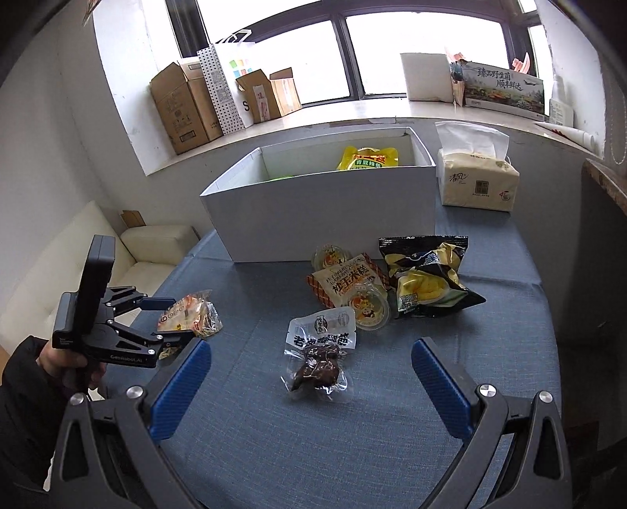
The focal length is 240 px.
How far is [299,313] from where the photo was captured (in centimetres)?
26.2

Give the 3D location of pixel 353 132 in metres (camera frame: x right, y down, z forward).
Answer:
(0.077, -0.240, 0.363)

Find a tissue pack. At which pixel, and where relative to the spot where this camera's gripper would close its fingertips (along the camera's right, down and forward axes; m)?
[478,180], offset (0.261, -0.176, 0.157)

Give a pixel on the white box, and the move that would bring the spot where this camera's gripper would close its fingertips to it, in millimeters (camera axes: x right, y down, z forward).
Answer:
(321,219), offset (13, -95, 142)

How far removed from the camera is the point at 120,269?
3.329 ft

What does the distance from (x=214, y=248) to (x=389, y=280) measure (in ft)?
1.01

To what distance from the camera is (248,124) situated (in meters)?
0.77

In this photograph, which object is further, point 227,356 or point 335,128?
point 335,128

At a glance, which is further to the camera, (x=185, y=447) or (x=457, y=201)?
(x=457, y=201)

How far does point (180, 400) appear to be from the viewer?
74 millimetres

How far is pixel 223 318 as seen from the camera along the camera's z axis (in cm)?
28.4

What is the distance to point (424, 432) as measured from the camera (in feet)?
0.46

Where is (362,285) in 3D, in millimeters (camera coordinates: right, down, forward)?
(48, 13, 213)

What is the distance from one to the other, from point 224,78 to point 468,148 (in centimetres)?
82.2

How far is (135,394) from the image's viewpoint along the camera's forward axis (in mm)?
59

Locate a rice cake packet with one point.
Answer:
(345, 282)

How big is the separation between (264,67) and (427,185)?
1073 millimetres

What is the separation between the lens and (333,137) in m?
0.38

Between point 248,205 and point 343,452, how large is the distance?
0.28 meters

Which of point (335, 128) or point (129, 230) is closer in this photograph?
point (335, 128)
